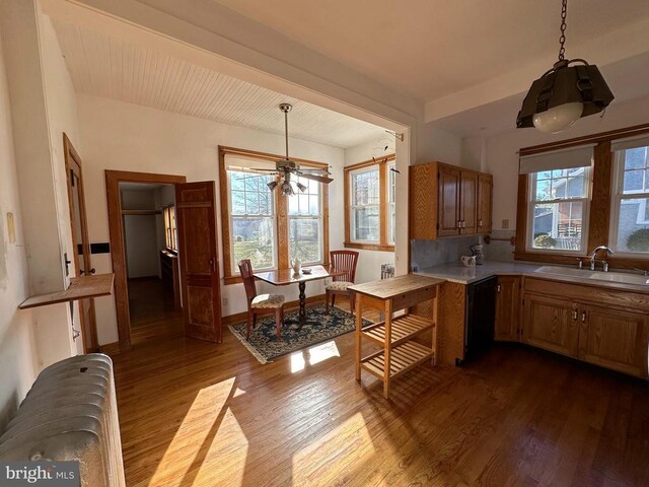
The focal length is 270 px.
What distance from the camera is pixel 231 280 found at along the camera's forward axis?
4.02m

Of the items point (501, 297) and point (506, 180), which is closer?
point (501, 297)

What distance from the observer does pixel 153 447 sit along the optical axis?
1.81m

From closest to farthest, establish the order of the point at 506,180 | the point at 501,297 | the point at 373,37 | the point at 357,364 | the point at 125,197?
1. the point at 373,37
2. the point at 357,364
3. the point at 501,297
4. the point at 506,180
5. the point at 125,197

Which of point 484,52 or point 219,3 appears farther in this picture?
point 484,52

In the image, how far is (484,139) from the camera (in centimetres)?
367

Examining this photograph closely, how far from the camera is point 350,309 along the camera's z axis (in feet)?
14.2

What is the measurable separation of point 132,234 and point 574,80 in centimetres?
882

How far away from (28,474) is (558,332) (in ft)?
12.2

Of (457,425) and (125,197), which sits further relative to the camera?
(125,197)

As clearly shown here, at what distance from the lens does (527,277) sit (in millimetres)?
2904

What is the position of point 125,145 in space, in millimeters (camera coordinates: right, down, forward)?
(-2346, -1152, 3197)

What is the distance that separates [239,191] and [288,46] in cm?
243

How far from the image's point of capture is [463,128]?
340 centimetres

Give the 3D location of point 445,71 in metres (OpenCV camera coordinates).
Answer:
(1.11, -1.58, 2.49)

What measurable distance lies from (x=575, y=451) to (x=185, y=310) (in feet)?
13.0

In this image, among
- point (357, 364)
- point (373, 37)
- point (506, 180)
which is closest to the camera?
point (373, 37)

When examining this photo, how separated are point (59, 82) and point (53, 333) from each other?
1.94 metres

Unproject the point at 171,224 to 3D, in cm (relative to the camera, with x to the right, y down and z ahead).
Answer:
(-322, -40, 573)

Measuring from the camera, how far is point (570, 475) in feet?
5.15

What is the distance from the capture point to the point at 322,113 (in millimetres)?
3537

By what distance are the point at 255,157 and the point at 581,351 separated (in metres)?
4.49

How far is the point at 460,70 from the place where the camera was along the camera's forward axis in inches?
97.3
